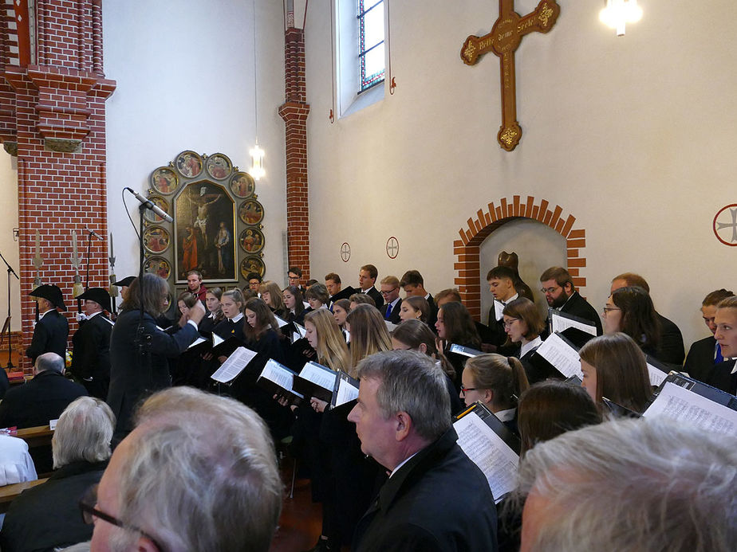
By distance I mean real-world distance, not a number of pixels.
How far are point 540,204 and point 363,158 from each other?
13.8ft

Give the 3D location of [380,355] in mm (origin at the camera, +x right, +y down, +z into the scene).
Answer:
(42, 293, 2195)

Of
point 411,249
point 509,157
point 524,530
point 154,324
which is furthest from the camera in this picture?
point 411,249

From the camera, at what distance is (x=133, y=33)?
1102 centimetres

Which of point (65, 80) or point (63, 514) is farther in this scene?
point (65, 80)

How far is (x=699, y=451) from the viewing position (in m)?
0.74

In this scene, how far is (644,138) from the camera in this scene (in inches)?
233

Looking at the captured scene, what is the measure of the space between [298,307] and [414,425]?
19.0 ft

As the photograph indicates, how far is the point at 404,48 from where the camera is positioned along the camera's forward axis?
938 centimetres

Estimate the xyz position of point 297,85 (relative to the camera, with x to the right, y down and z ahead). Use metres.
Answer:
(-1.44, -3.90, 12.24)

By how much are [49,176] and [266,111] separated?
14.6ft

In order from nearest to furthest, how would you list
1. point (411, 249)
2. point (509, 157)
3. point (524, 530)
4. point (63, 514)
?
point (524, 530), point (63, 514), point (509, 157), point (411, 249)

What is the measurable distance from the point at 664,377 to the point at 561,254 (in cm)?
427

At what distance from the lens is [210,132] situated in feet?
38.6

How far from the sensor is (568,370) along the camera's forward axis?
11.2 ft

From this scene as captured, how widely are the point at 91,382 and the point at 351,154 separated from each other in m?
5.94

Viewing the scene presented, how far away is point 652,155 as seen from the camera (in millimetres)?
5867

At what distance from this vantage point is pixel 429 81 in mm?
8828

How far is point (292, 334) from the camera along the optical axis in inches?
264

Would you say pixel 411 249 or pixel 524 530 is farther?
pixel 411 249

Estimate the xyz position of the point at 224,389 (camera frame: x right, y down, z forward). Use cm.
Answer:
(-152, 120, 631)

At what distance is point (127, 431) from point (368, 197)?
6.65m

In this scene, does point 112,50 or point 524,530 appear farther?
point 112,50
